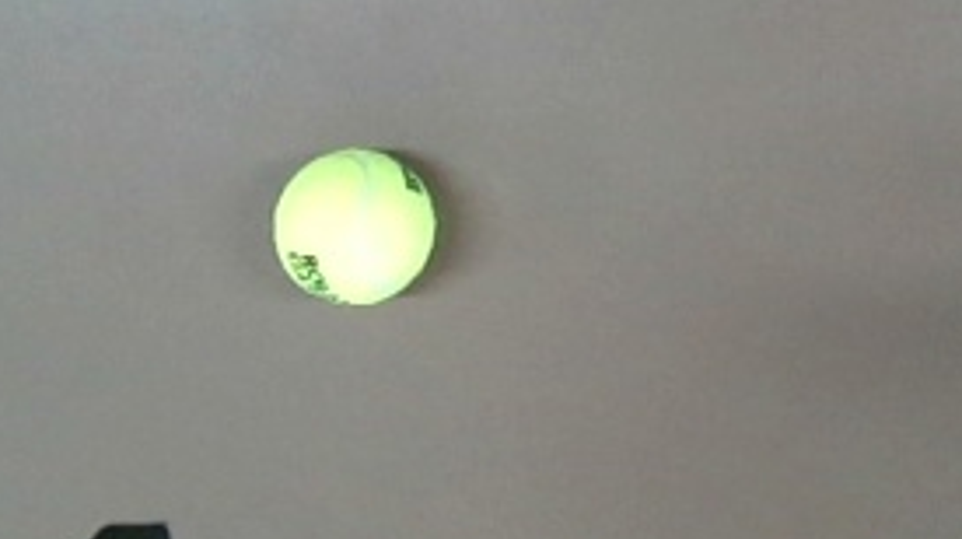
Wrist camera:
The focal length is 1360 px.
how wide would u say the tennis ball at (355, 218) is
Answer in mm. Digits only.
66
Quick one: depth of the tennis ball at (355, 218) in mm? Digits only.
567
